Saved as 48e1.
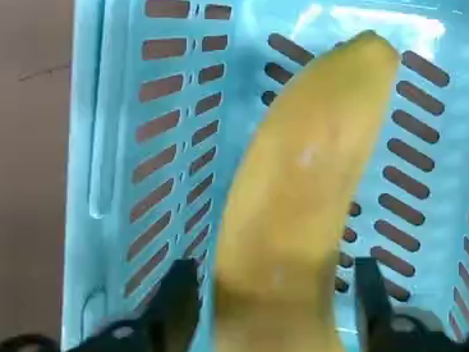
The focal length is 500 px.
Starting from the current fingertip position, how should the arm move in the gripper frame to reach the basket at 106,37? Left 0.058 m, up 0.075 m, forward 0.017 m
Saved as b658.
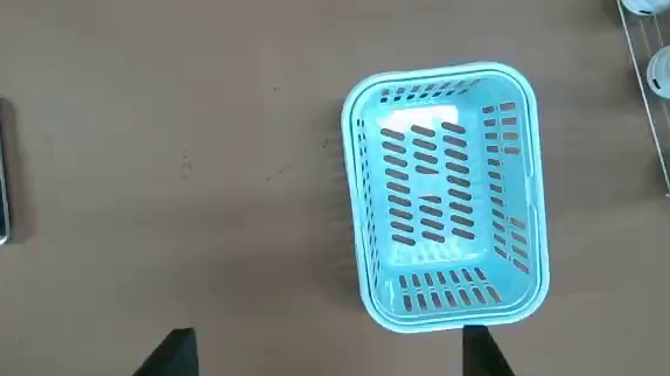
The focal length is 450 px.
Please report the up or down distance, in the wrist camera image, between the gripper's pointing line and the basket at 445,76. Up 0.115 m
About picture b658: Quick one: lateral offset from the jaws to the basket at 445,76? Right 0.095 m
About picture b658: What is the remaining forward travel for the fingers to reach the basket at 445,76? 0.319 m
